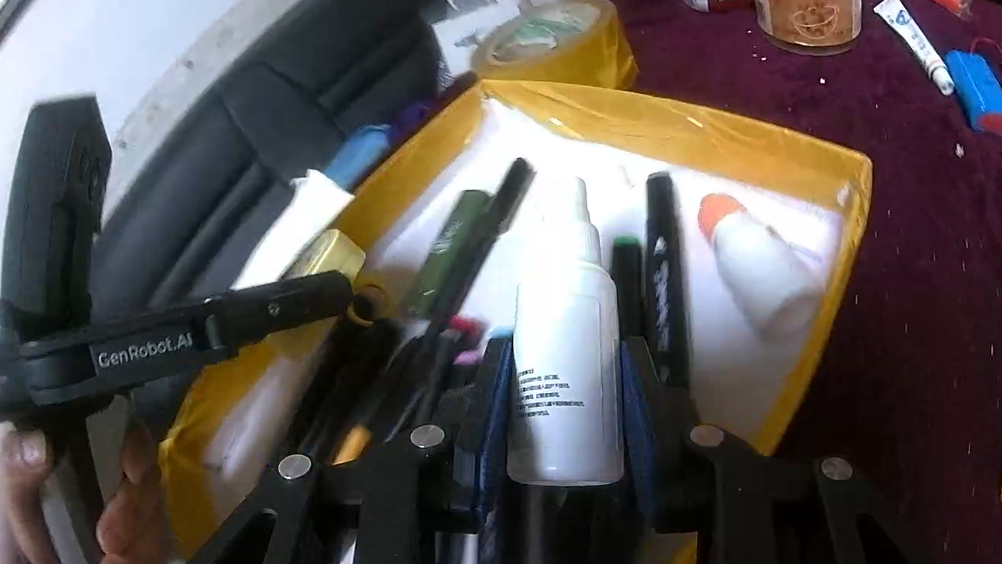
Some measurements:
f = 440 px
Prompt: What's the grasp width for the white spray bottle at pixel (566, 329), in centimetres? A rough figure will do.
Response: 3 cm

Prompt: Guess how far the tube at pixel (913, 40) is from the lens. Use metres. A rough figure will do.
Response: 0.21 m

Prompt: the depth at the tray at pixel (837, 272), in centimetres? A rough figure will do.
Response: 11 cm

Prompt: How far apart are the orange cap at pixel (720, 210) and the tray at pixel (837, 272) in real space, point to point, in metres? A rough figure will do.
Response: 0.06 m

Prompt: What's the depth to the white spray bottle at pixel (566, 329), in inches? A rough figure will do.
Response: 4 in

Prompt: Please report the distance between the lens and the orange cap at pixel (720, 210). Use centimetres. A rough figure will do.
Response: 17 cm

